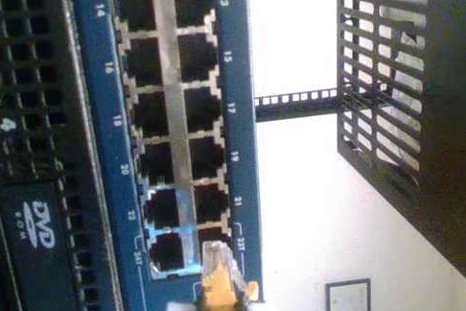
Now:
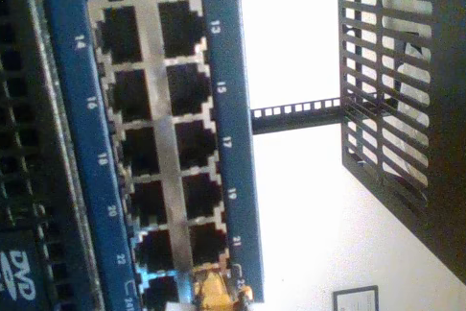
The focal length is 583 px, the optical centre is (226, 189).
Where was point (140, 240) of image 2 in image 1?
[149, 198]
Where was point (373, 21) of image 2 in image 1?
[370, 11]
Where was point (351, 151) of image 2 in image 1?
[346, 138]
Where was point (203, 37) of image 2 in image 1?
[213, 9]
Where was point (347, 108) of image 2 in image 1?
[344, 97]
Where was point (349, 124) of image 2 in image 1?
[345, 112]
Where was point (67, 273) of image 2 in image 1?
[84, 223]
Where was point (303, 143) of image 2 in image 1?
[299, 135]
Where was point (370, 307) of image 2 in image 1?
[362, 300]
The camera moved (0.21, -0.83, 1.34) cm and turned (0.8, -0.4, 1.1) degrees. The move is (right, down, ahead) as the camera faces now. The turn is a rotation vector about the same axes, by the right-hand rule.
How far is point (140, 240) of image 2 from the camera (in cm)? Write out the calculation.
Same point in image 1: (149, 198)
Lens distortion: small
With the camera's turn undone = (149, 198) rotated by (-0.8, 0.4, -1.1) degrees = (153, 208)
Disparity in y = 208 - 240 = -32 px
Pixels from centre = 208 - 189 = 19 px
Depth = (focal length * move down - pixels from centre * move ahead) / disparity = (583 * (-0.83) - 19 * 1.34) / (-32) = (-483.89 - 25.46) / (-32) = -509.35 / (-32) = 15.9 cm
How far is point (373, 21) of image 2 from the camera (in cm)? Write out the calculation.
Same point in image 1: (370, 11)
Lens distortion: small
With the camera's turn undone = (370, 11) rotated by (-0.8, 0.4, -1.1) degrees = (370, 17)
Disparity in y = 17 - 21 = -4 px, too small to triangulate
Depth ~ 47.4 cm
